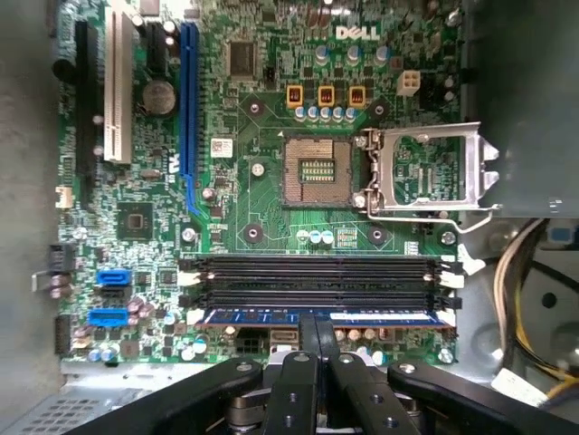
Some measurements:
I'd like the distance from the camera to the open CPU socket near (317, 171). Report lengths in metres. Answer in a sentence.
The distance from the camera to the open CPU socket near (317, 171) comes out to 0.215 metres.

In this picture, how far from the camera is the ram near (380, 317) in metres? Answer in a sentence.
The camera sees the ram near (380, 317) at a depth of 0.197 metres.

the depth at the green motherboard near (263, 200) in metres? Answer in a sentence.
The depth at the green motherboard near (263, 200) is 0.216 metres.

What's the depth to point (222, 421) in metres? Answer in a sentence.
The distance from the camera to point (222, 421) is 0.102 metres.

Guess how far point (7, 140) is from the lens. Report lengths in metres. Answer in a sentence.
Looking through the camera, point (7, 140) is about 0.183 metres away.

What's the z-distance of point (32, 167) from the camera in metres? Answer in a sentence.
The estimated depth of point (32, 167) from the camera is 0.199 metres.

